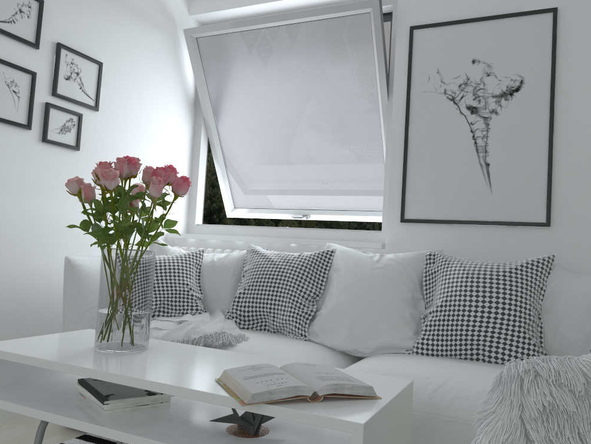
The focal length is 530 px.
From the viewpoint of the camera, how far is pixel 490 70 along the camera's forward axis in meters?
2.69

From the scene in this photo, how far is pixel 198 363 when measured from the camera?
1.48 m

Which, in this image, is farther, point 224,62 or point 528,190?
point 224,62

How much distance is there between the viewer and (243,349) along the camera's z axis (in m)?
2.10

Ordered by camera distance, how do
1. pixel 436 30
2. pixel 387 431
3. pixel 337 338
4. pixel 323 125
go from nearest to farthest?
pixel 387 431 < pixel 337 338 < pixel 436 30 < pixel 323 125

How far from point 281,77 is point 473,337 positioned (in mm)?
1995

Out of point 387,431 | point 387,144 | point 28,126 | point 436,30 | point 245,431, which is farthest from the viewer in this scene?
point 387,144

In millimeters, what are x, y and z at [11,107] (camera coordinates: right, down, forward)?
(-1282, -517, 2375)

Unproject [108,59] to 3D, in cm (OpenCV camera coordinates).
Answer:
(-103, -90, 291)

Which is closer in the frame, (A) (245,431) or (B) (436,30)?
(A) (245,431)

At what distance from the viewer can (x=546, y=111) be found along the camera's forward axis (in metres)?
2.57

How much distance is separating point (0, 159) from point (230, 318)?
4.15 ft

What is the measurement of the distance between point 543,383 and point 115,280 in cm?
116

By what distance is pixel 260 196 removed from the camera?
12.3 feet

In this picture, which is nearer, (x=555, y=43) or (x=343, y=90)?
(x=555, y=43)

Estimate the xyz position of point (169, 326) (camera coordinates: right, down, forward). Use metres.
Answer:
(-0.56, 0.46, 2.33)

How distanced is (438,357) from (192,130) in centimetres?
230

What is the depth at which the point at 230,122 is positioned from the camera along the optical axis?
359 centimetres

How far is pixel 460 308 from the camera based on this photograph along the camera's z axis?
211 centimetres

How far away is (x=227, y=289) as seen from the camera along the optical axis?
273 centimetres

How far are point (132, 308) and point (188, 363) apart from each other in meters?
0.25

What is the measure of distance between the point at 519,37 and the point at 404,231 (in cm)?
112

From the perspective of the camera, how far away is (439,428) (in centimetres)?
164
